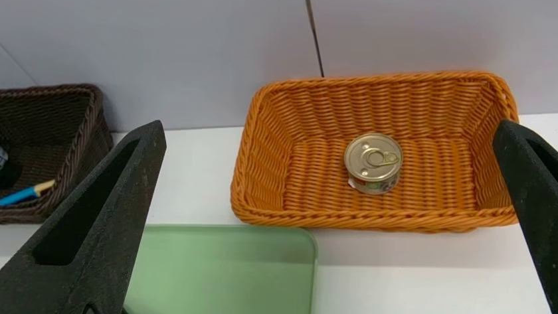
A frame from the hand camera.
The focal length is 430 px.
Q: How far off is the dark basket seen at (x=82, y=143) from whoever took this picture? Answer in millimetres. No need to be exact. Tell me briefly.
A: The dark basket seen at (x=82, y=143) sits about 535mm away.
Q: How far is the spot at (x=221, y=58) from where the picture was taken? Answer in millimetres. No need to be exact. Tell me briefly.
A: Roughly 529mm.
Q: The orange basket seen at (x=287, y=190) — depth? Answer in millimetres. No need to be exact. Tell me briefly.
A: That's 538mm.
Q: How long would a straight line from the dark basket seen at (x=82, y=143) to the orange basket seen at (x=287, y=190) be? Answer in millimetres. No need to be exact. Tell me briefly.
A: Around 259mm.
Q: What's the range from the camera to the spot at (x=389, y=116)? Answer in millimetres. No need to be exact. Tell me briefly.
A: I'd say 533mm.
